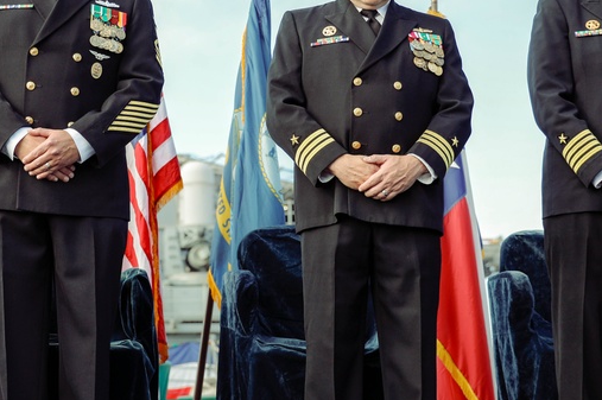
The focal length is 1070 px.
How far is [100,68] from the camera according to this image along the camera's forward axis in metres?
3.27

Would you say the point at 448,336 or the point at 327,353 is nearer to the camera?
the point at 327,353

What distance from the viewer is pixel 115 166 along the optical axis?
329 centimetres

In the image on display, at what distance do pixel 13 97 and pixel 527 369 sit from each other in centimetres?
204

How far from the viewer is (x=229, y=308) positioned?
12.8ft

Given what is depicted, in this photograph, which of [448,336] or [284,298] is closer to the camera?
[284,298]

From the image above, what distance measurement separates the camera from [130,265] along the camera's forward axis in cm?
558

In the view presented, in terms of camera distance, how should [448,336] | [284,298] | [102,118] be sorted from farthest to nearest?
1. [448,336]
2. [284,298]
3. [102,118]

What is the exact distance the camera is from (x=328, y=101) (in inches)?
138

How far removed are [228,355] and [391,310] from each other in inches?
29.6

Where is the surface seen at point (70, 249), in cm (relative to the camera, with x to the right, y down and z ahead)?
(-69, 15, 317)

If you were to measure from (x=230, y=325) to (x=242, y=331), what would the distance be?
0.24 ft

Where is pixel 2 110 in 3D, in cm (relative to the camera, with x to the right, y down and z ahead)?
(-88, -26, 309)

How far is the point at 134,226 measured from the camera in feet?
18.1

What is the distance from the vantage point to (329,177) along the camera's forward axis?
3.37m

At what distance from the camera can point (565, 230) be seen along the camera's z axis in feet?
11.6

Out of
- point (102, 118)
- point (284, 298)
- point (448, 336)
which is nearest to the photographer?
point (102, 118)

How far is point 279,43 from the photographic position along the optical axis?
3.65 m

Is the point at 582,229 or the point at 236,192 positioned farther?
the point at 236,192

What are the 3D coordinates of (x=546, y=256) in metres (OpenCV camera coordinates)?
(0.80, 0.18, 3.63)

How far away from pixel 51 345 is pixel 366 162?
1.15 m

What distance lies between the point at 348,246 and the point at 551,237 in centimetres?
69

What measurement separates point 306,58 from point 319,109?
19cm
